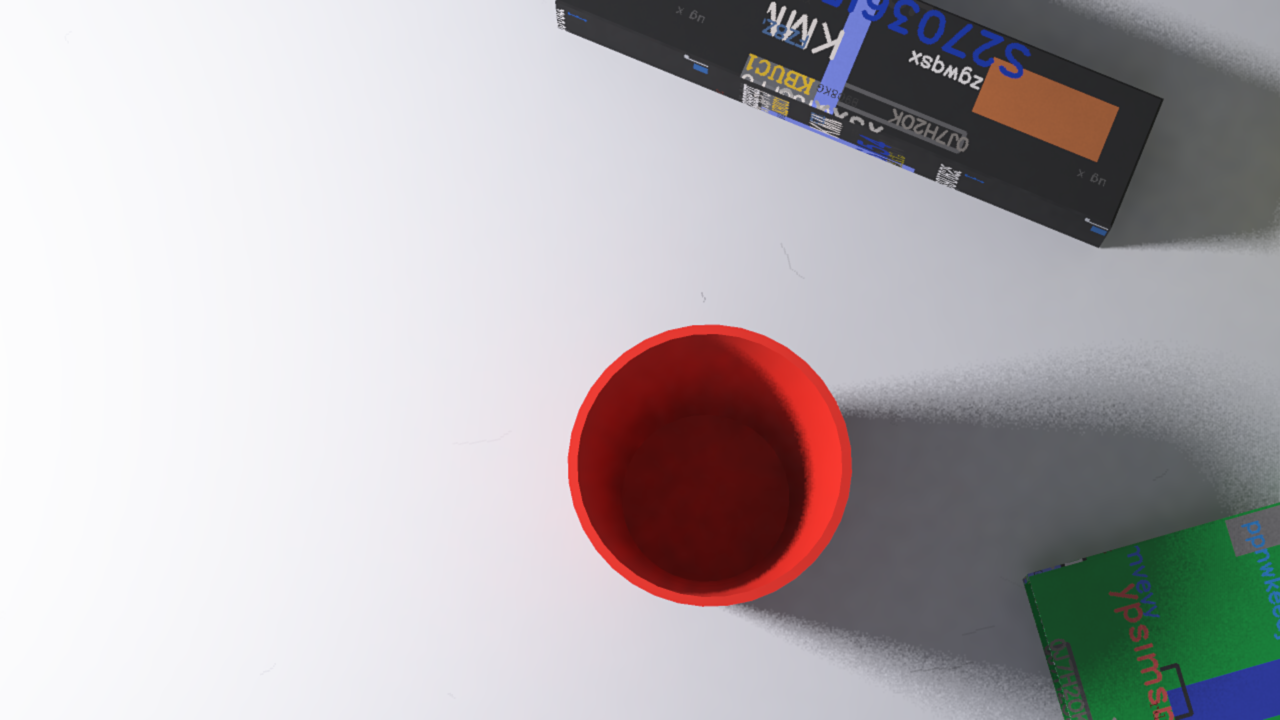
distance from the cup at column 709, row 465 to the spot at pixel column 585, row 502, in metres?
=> 0.10
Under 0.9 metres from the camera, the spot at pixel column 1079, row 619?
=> No.
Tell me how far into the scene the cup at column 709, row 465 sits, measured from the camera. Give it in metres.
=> 1.41
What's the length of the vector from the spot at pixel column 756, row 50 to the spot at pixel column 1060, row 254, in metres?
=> 0.13
